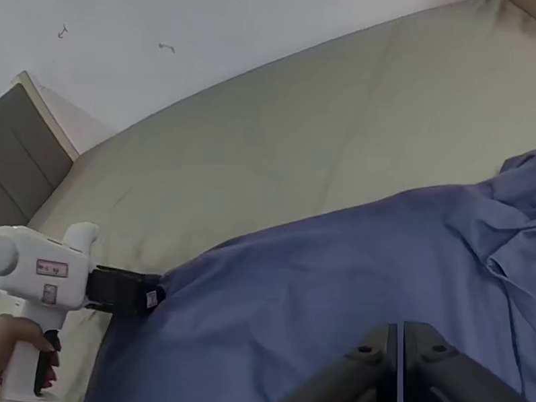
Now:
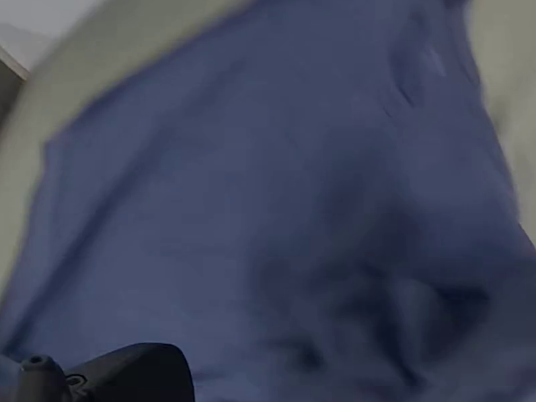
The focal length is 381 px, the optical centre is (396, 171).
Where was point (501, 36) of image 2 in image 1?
out of view
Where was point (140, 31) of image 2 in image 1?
[213, 166]
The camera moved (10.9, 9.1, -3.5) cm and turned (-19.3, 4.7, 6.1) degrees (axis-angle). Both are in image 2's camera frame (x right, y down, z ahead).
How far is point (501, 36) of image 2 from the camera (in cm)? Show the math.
Match in image 1: out of view, so can't triangulate
Depth ≈ 29.4 cm
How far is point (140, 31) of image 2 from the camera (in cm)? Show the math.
Match in image 1: (213, 166)
Lens distortion: too large to triangulate
Depth ≈ 56.3 cm
